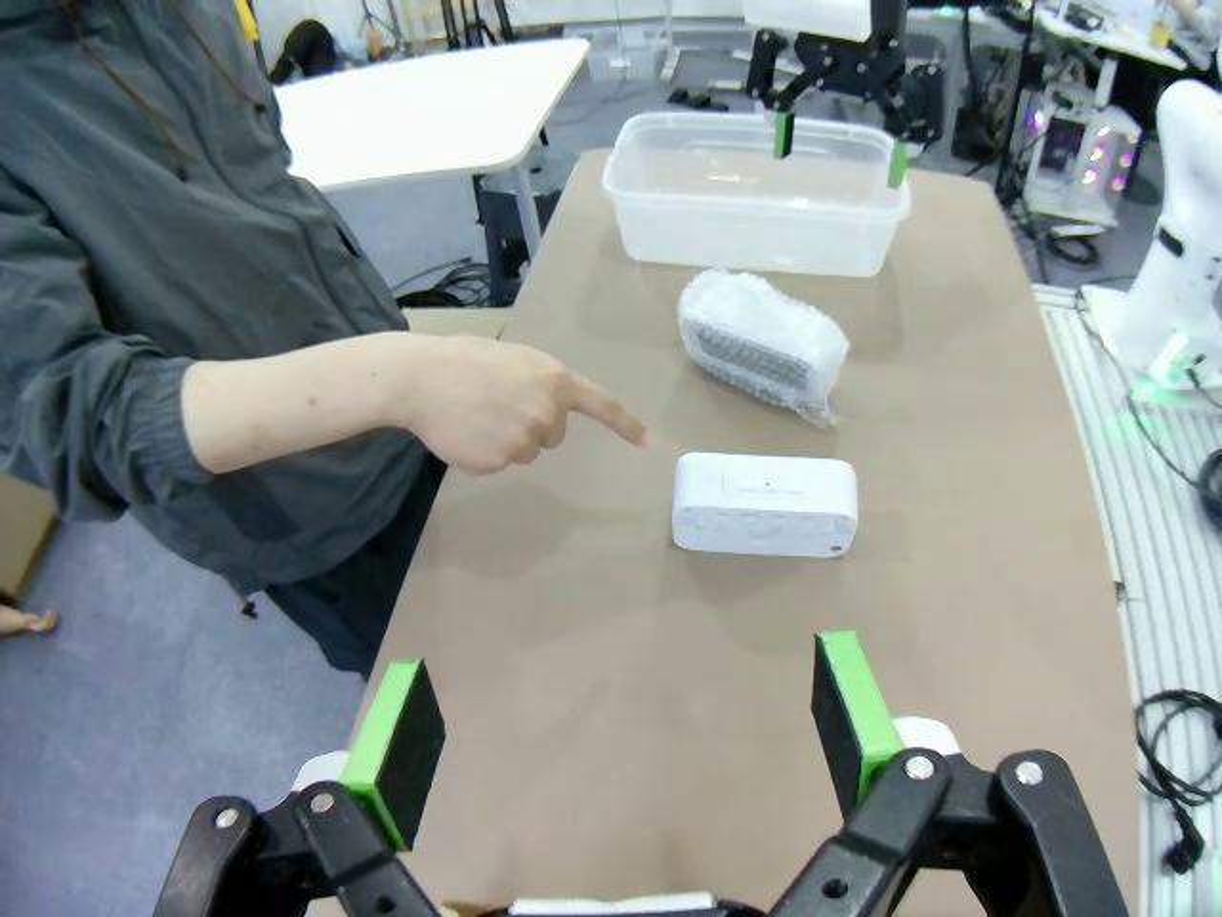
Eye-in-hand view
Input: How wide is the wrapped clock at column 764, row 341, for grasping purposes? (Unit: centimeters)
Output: 10 centimeters
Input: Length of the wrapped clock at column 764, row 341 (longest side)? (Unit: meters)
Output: 0.15 meters
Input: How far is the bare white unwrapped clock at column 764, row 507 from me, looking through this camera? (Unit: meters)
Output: 0.48 meters
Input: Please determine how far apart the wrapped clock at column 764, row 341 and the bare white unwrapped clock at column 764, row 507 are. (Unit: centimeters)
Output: 17 centimeters
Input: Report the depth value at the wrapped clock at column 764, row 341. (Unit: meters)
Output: 0.57 meters
